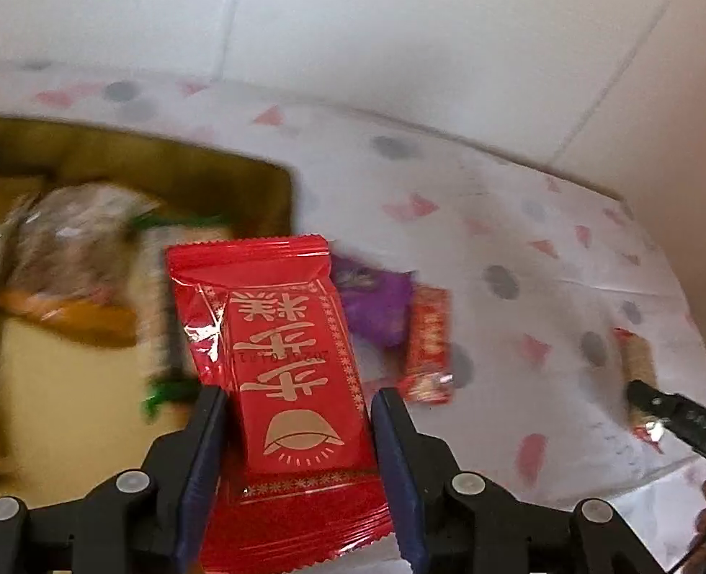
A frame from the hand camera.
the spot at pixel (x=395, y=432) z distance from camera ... 0.10 m
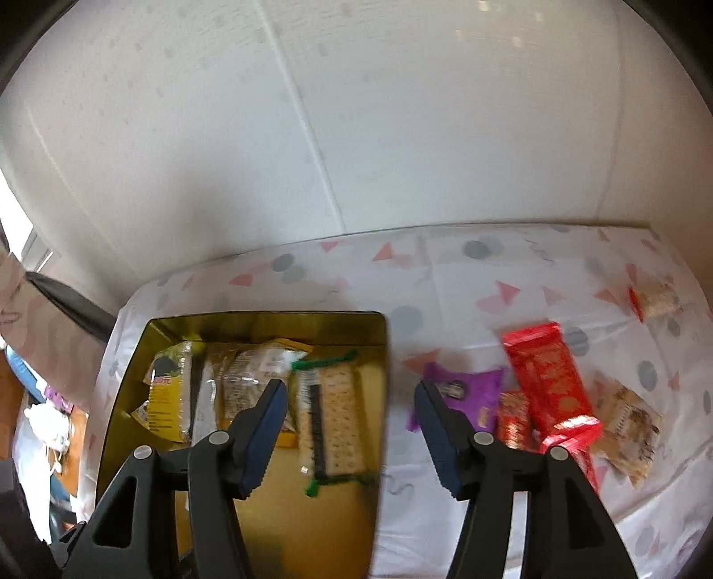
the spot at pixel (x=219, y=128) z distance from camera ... 0.22 m
